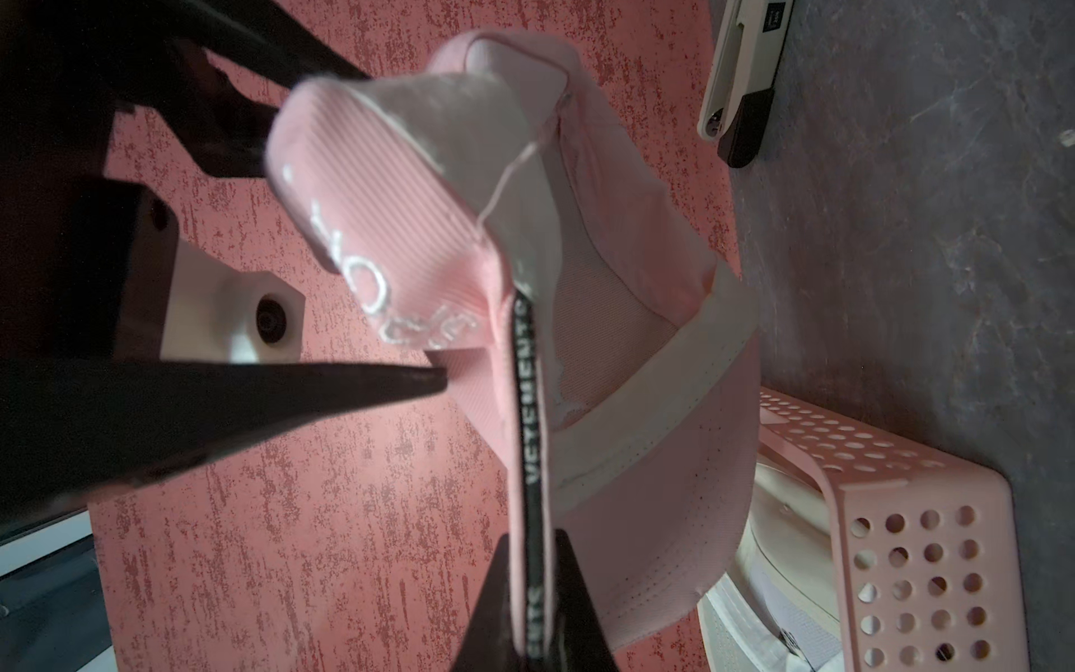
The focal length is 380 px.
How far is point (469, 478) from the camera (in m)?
0.492
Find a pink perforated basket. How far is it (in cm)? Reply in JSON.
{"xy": [920, 509], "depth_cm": 17.2}
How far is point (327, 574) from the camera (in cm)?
51.7
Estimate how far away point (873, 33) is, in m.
0.211
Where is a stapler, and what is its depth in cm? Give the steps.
Position in the image: (737, 103)
Endpoints: (710, 71), (772, 86)
Apparent size = sqrt((772 - 710)^2 + (86 - 71)^2) = 64 px
True size: about 5.5 cm
Depth = focal length * true size / apparent size = 380 * 5.5 / 64 = 32.7 cm
